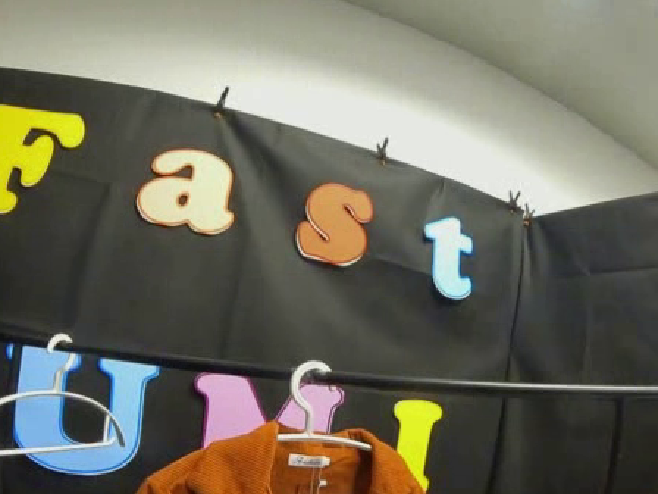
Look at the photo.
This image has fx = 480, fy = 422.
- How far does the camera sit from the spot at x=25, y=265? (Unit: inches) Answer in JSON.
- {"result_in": 34.1}
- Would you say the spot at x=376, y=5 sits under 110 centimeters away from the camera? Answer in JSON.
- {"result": false}
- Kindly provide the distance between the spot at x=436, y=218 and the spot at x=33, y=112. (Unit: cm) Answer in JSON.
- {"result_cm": 115.6}
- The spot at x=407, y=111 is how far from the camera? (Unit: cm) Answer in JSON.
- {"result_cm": 189.3}
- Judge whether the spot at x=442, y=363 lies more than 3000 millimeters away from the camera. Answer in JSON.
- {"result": false}
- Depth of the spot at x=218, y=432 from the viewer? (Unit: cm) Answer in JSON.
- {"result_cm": 89.5}
